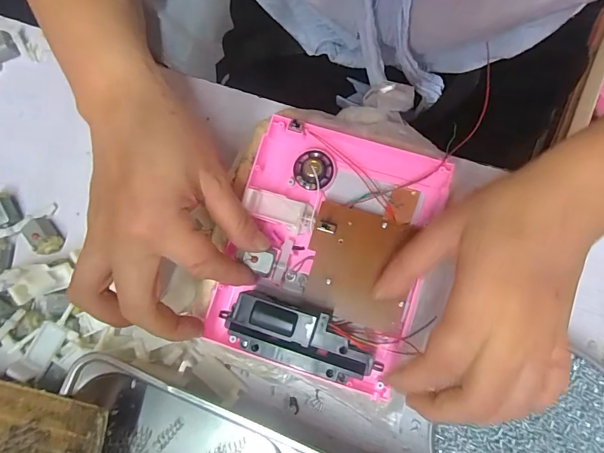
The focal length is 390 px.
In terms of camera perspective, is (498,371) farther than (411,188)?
No

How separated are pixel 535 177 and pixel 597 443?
0.194 meters

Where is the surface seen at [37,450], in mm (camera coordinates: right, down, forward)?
(-170, 145, 261)

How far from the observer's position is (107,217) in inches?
8.35

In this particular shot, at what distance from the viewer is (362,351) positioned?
23.8cm

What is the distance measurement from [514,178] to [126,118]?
21.3 centimetres

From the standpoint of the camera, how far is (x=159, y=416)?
29.6 centimetres

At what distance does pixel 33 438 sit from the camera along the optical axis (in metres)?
0.262

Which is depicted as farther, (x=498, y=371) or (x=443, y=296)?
(x=443, y=296)

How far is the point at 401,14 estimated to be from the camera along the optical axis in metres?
0.240

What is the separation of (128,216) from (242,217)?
67mm

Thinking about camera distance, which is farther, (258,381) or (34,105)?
(34,105)

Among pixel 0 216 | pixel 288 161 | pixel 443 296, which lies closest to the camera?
pixel 443 296

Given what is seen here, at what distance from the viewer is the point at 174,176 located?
21.2 centimetres

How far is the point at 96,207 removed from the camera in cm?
22.2

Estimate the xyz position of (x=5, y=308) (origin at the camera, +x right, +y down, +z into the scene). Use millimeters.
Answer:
(-219, 61, 302)

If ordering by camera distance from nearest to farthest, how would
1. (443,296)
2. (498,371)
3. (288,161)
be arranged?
1. (498,371)
2. (443,296)
3. (288,161)

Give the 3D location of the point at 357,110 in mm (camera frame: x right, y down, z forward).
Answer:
(41, -86, 284)

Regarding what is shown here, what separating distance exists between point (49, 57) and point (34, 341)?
0.240 m

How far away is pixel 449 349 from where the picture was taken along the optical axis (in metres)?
0.183

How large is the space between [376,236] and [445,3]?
149mm

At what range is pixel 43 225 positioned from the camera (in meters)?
0.321

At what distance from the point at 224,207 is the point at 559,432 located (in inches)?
10.68
